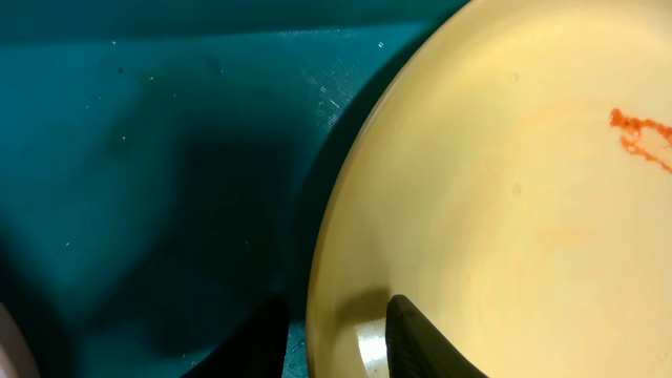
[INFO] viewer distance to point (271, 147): 9.1 centimetres
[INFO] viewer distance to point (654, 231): 11.9 centimetres
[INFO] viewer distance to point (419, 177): 9.6 centimetres
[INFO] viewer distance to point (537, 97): 10.0 centimetres
